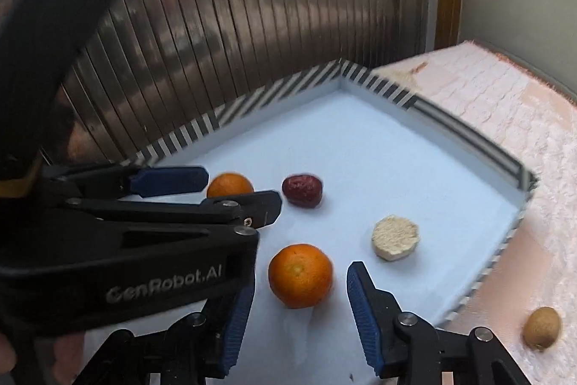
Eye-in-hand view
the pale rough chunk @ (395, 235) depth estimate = 14 cm
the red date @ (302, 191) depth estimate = 17 cm
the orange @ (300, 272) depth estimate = 12 cm
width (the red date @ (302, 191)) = 3 cm
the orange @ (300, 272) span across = 3 cm
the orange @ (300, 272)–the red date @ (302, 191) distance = 6 cm
